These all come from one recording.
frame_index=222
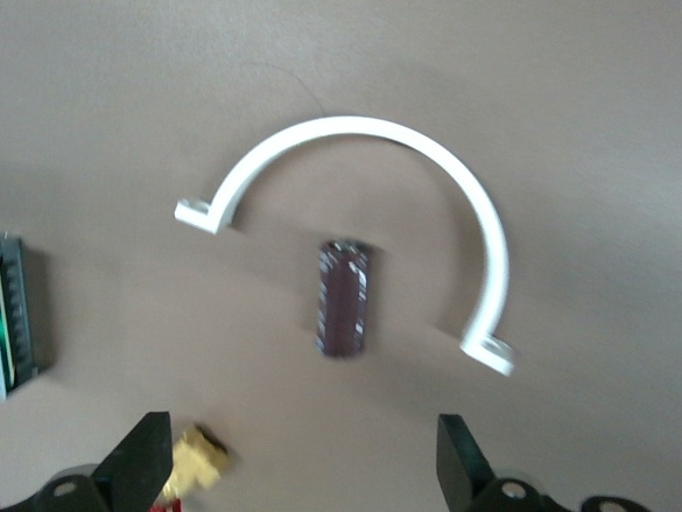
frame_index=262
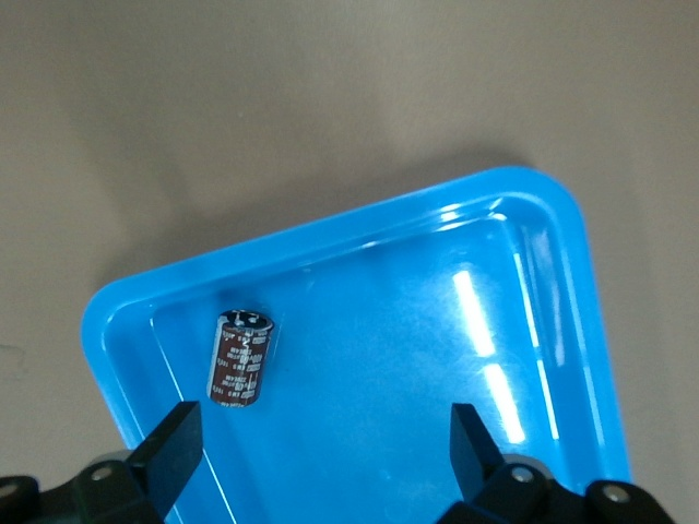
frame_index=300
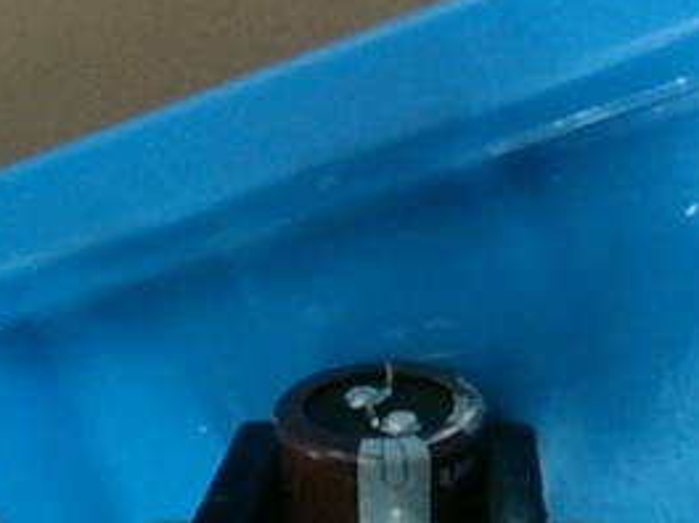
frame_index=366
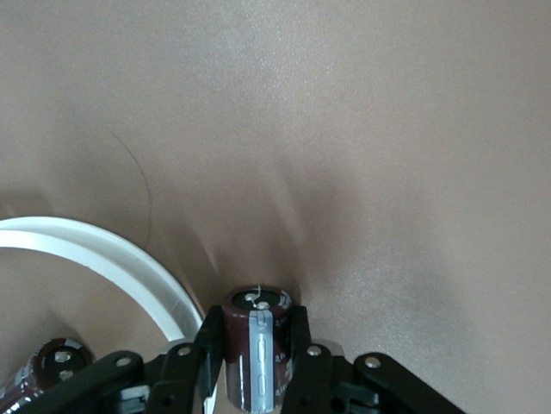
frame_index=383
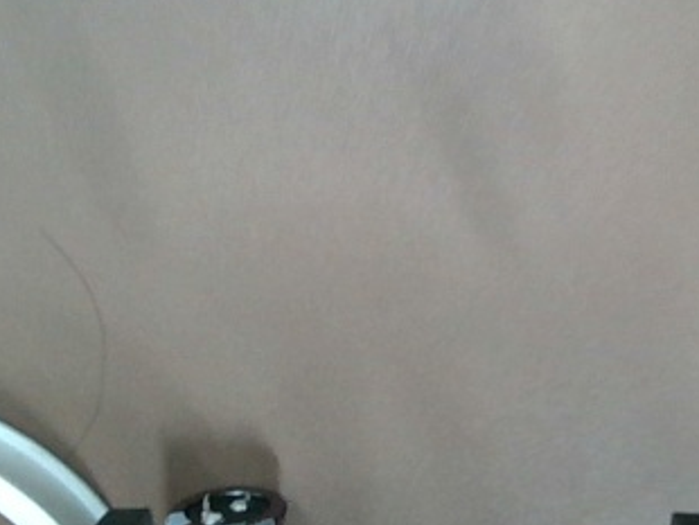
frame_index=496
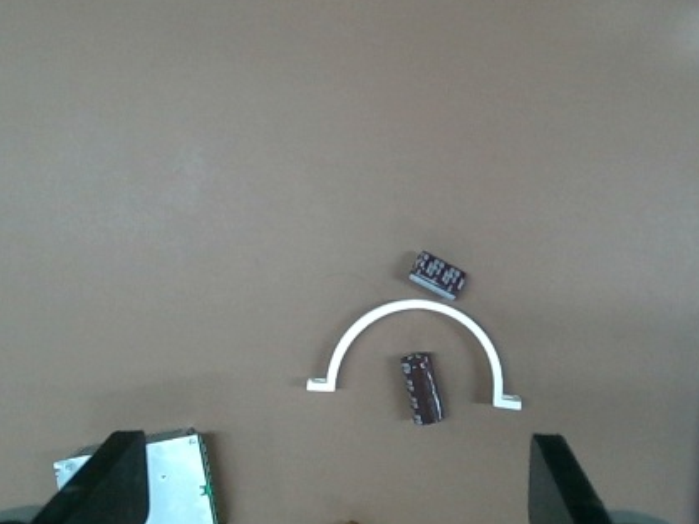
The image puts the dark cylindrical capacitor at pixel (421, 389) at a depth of 60.2 cm.
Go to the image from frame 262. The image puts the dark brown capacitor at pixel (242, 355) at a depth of 21.9 cm.
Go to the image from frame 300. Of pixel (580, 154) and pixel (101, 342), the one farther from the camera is pixel (101, 342).
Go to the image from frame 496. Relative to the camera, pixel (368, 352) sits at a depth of 62.7 cm.
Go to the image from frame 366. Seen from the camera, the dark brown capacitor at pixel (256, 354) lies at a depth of 13.3 cm.
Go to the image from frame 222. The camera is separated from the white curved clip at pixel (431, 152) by 21.9 cm.
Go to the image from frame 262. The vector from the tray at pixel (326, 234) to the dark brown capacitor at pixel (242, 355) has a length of 7.9 cm.
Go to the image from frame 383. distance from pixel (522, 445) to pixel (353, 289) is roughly 6.3 cm
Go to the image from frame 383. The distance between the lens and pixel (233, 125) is 23.4 cm.
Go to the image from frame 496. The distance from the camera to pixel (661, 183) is 61.8 cm.
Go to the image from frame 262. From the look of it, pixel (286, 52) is 21.5 cm from the camera.
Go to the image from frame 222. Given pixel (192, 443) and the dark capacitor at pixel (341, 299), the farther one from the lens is pixel (192, 443).
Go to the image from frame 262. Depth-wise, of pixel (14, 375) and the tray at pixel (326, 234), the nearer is the tray at pixel (326, 234).
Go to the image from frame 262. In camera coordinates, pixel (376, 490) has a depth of 26.4 cm.
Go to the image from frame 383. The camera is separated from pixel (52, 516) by 22.8 cm.
